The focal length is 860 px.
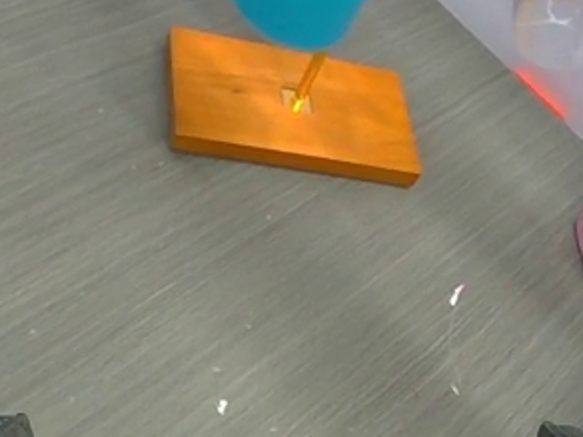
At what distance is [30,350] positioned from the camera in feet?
1.777

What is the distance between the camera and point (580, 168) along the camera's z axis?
2.822ft

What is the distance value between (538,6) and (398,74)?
0.922 feet

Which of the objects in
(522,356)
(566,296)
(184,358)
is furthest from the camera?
(566,296)

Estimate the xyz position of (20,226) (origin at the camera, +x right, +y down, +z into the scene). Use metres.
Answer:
(-0.185, 0.007, 0.594)

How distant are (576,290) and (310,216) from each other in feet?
0.822

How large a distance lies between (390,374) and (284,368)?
0.083 meters

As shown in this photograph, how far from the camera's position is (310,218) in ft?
2.273

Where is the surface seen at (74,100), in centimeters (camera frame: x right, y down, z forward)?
(-16.7, -8.9, 68.1)

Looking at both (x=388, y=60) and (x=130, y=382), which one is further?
(x=388, y=60)

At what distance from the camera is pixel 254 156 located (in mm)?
699

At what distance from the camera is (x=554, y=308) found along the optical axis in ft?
2.394

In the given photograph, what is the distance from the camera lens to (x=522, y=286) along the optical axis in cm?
73.4

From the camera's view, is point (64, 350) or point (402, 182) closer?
point (64, 350)

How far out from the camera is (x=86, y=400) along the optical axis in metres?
0.533

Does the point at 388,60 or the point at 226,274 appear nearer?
the point at 226,274

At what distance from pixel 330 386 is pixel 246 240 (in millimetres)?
130

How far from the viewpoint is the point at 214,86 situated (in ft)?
2.343

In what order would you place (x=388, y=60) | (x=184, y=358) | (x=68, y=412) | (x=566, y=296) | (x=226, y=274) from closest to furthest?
(x=68, y=412) < (x=184, y=358) < (x=226, y=274) < (x=566, y=296) < (x=388, y=60)

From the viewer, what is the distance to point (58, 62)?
0.698m

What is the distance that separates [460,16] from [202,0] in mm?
295

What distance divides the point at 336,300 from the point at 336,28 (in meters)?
0.210

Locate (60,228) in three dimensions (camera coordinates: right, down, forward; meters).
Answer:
(-0.161, 0.008, 0.605)
